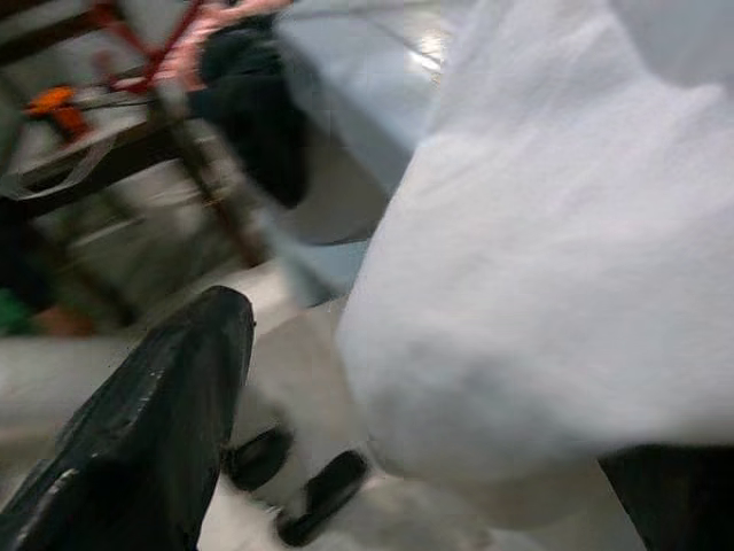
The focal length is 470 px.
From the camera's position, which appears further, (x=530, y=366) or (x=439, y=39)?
(x=439, y=39)

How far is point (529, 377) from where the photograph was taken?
0.202ft

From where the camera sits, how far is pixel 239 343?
92 millimetres

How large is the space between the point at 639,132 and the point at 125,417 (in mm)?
87

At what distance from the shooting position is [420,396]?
2.82 inches

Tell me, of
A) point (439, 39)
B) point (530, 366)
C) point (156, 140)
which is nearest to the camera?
point (530, 366)

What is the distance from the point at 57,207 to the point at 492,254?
1.06 metres

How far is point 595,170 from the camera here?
0.07 metres

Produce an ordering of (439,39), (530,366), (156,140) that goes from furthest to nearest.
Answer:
(156,140), (439,39), (530,366)

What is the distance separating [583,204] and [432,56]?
0.14 m

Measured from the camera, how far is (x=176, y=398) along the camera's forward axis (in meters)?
0.07

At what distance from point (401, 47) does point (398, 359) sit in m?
0.17

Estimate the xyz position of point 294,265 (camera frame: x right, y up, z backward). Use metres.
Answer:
(-0.156, 0.012, -0.975)

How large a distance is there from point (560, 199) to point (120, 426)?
2.82 inches

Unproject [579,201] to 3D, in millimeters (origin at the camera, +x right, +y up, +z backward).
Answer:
(32, 11, -70)

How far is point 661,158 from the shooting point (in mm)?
68

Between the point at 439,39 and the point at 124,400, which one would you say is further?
the point at 439,39

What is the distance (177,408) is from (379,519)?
2.797 feet

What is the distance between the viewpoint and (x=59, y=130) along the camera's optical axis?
3.125 feet

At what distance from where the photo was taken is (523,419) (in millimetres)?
62

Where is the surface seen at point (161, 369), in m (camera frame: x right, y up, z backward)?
(-0.030, -0.014, -0.067)

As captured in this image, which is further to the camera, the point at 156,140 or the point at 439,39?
the point at 156,140

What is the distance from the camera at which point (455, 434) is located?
6.9 cm
